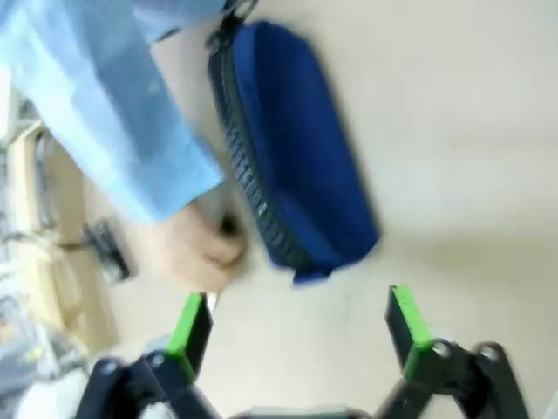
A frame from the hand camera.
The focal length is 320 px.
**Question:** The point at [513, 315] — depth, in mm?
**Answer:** The depth is 194 mm.

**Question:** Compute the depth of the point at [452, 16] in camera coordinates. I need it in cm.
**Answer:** Somewhere near 18.8 cm.

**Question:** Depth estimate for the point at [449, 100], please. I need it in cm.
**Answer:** Somewhere near 20.6 cm.

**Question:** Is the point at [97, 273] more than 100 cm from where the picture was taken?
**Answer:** no

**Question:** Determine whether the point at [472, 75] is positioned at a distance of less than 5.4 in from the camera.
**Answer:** no

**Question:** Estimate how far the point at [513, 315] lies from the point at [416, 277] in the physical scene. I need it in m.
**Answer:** Somewhere around 0.091 m.

